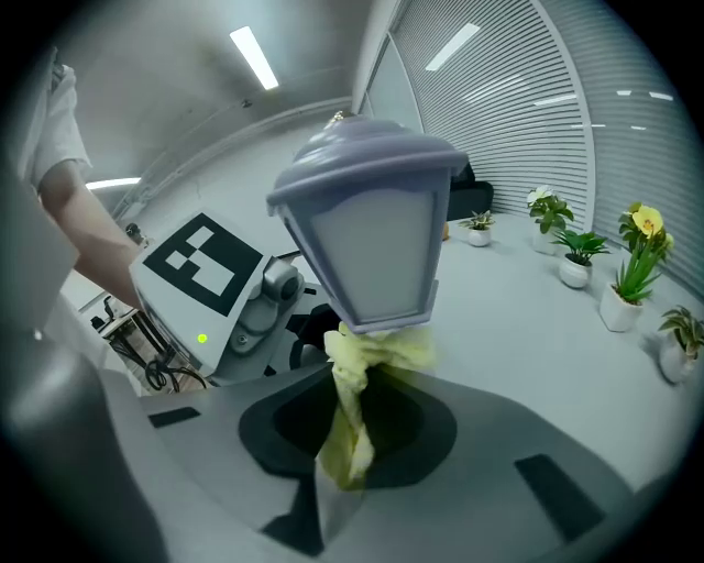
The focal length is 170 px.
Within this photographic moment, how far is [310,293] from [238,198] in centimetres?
417.6

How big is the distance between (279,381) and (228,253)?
0.264 ft

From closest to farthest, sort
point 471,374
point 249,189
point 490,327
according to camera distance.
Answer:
point 471,374
point 490,327
point 249,189

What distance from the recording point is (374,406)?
8.4cm

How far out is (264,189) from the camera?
3050 millimetres

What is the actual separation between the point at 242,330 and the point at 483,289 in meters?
0.308

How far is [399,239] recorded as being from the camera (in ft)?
0.161

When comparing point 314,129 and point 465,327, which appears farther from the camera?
point 314,129

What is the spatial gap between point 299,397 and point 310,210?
76 mm

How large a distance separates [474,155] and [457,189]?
0.249 meters

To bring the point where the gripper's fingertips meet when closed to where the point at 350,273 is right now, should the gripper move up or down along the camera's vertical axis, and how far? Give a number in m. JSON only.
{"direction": "up", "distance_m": 0.055}

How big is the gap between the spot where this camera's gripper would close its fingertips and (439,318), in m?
0.156

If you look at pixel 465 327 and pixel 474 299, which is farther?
pixel 474 299

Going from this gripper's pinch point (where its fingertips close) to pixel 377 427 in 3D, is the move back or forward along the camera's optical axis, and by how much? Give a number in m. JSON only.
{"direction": "back", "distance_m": 0.028}

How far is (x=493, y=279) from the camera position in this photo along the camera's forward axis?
235 millimetres

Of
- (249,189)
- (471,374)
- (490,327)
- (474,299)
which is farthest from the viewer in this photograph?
(249,189)

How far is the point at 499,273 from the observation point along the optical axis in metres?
0.244

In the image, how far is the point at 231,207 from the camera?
10.137 feet

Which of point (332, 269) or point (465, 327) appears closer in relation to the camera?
point (332, 269)

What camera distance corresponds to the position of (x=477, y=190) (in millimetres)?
659

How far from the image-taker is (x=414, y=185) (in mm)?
39

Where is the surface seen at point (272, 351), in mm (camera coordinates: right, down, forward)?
(-52, 49, 101)

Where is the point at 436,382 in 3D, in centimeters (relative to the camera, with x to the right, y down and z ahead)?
(4.2, 5.0, 6.7)

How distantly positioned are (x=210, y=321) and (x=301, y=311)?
2.76 inches

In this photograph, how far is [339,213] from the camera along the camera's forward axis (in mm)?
44

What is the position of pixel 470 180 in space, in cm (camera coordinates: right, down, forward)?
(63.6, -52.0, 68.3)

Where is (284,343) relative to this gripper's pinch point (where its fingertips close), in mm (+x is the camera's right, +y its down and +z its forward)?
(-42, -4, 9)
